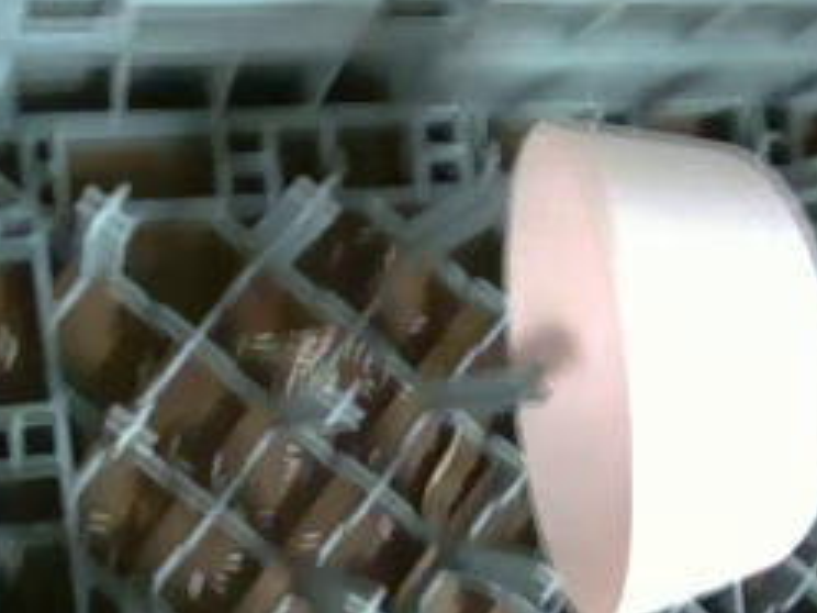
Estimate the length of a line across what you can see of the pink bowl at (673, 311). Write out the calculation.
Real size ≈ 9.9 cm
Edge pixels: (658, 136), (696, 593)
Apparent size = √((696 − 658)² + (593 − 136)²) = 459 px
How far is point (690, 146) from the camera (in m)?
0.235
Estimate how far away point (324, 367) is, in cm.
36.0
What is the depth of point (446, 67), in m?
0.332
